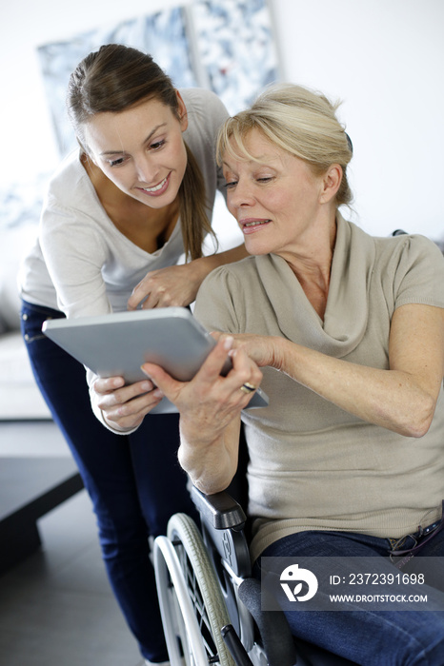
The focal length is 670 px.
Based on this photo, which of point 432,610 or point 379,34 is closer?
point 432,610

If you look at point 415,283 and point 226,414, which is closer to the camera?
point 226,414

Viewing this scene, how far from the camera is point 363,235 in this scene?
139cm

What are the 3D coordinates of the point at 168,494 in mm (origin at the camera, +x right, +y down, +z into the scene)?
(-138, 413, 1702)

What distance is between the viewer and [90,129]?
1.23 m

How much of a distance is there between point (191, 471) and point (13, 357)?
299 cm

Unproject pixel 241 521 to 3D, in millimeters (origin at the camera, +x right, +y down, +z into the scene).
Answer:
(34, 325, 1144)

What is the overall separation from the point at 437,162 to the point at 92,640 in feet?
9.74

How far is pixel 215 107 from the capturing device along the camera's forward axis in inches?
61.6

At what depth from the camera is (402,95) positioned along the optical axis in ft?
12.1

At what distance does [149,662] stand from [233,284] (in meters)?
1.11

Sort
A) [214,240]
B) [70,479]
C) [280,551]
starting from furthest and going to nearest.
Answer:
[70,479] > [214,240] > [280,551]

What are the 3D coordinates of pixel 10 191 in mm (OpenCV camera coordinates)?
(-1604, -1075, 5062)

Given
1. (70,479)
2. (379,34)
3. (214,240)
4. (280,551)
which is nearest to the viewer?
(280,551)

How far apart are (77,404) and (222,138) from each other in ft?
2.47

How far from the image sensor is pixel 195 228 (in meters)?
1.51

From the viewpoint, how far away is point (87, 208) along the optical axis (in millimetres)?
1401

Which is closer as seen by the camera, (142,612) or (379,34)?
(142,612)

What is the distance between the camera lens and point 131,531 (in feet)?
5.72

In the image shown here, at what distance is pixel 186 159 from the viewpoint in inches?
53.3

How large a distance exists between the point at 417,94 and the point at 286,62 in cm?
82

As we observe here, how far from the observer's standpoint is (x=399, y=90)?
12.1 ft

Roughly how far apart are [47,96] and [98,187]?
12.0 feet
